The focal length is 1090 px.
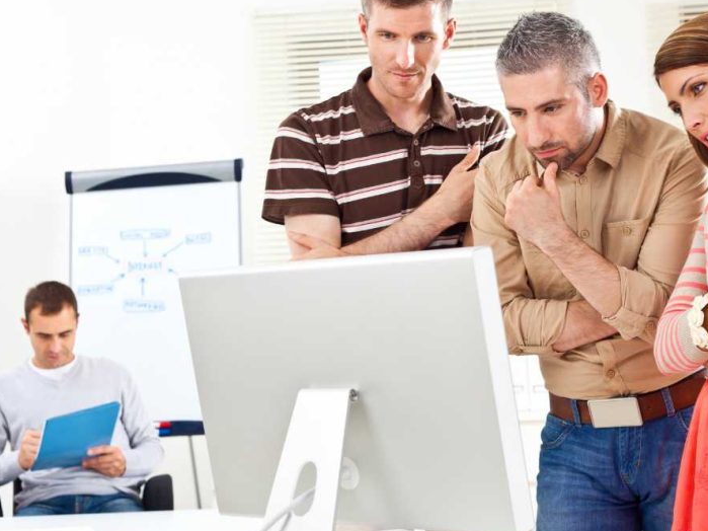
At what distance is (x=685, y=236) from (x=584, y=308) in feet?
0.75

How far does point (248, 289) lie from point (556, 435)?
33.6 inches

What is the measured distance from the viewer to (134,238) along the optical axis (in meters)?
4.54

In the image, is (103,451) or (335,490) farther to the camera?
(103,451)

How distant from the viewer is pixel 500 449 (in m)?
1.32

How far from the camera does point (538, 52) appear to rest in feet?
6.45

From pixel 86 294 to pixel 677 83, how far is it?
10.7 ft

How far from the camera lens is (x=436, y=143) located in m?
2.36

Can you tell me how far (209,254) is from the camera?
448cm

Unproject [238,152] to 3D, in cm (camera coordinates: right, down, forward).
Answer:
(-53, -52, 503)

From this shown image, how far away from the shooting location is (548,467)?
2072 mm

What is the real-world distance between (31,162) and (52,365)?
117cm

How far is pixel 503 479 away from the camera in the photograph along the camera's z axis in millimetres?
1328

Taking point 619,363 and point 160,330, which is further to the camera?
point 160,330

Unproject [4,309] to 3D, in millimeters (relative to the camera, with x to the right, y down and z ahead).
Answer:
(-1452, 183, 4655)

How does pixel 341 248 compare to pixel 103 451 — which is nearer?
pixel 341 248

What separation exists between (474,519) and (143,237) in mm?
3355

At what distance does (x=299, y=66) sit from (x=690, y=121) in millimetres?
3435

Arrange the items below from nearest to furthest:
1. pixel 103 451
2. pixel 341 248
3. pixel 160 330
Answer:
pixel 341 248 < pixel 103 451 < pixel 160 330

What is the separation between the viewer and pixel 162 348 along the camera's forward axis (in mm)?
4477

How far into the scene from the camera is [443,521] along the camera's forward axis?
4.58ft

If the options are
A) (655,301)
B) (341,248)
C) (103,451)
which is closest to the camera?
(655,301)

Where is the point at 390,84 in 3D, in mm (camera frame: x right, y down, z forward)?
(77, -380, 2293)
